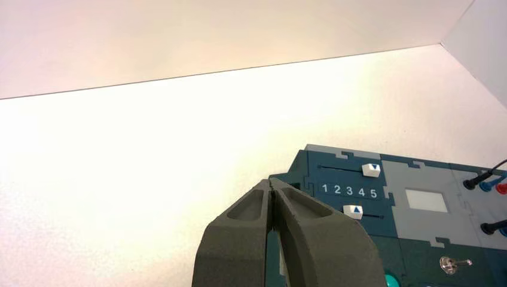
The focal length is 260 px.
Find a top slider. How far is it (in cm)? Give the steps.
Position in the image: (370, 170)
Opposite edges: (361, 169), (380, 171)
Span in pixels = √((380 − 361)² + (171 − 169)²) = 19 px
Real span ≈ 2.2 cm
Distance = focal length × real span ÷ span in pixels = 260 × 2.2 ÷ 19 = 30.1 cm
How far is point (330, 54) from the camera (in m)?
0.56
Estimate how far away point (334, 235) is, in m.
0.08
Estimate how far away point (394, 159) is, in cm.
33.9
